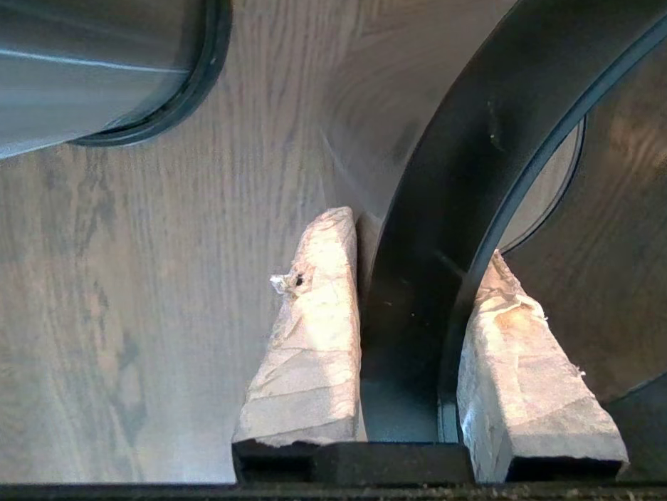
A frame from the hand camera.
Work out how far the dark wood floor at pixel (82, 313) is from the spot at (85, 391). No need to be exact. 97 millimeters
Could you tell me how far apart the spot at (194, 456) and the spot at (137, 234) really are? No need to be exact. 291 millimeters
what depth is the dark wood floor at pixel (82, 313) at
No need to be exact. 504 millimeters
Quick check: how far is the spot at (21, 345) from the spot at (302, 82)? No need to be exact. 407 millimeters
Which is nearer to the camera, would you say: the spot at (21, 345) or the spot at (289, 32)? the spot at (289, 32)
How long would a straight line from the spot at (140, 379) to the spot at (289, 32) be? No need to be exact. 407 millimeters
